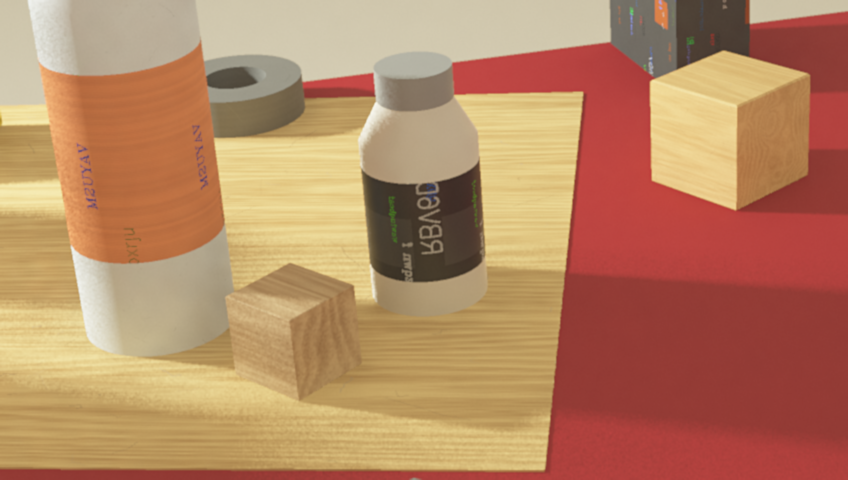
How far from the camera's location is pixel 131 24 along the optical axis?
2.041 ft

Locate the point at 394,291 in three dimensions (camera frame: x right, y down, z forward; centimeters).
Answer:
(-1.2, 2.0, 69.1)

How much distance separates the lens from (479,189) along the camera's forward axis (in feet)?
2.251

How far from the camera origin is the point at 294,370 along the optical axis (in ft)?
2.079

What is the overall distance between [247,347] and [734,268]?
0.202 m

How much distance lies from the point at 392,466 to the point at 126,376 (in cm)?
12.5

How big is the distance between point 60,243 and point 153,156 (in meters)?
0.149

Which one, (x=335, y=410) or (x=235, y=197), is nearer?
(x=335, y=410)

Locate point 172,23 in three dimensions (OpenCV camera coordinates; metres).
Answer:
(-0.090, -0.078, 0.632)

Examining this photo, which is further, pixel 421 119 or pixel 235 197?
pixel 235 197

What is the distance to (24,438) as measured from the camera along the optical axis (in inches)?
24.80

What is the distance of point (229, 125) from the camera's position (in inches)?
34.27

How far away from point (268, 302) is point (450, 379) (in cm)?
7.2

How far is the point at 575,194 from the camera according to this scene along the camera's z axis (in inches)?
30.95

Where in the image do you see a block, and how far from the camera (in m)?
(294, 330), 0.628 m

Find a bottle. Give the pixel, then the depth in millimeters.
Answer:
(422, 190), 668 millimeters

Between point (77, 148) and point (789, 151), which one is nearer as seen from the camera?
point (77, 148)

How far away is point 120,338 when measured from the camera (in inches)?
26.65

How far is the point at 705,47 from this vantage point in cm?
87.7
